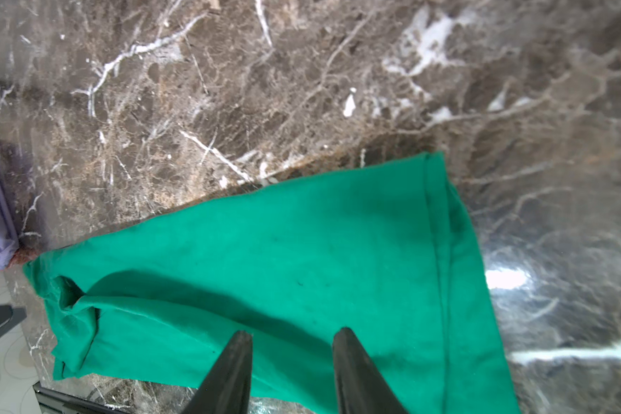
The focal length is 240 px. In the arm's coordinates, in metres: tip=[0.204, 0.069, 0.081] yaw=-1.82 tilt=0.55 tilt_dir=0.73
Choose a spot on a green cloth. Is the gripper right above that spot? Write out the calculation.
Green cloth: at (304, 258)
Where the gripper would land: (340, 275)
Offset right in the picture ≈ -0.025 m
Offset up in the picture ≈ 0.007 m
Picture right, in the arm's axes = (cos(yaw), sin(yaw)) = (cos(-1.82), sin(-1.82)) = (-0.247, -0.969)
Picture up, in the arm's axes = (-sin(yaw), cos(yaw)) = (0.969, -0.247)
Move = offset right × picture right + offset up × picture up = -0.025 × (-0.247, -0.969) + 0.007 × (0.969, -0.247) = (0.013, 0.022) m
Goal = tip + move = (0.204, 0.069) + (0.013, 0.022) = (0.217, 0.091) m
Length of the move = √(0.013² + 0.022²) = 0.026 m
Lined up (within 0.02 m)? 0.026 ≥ 0.02, so no
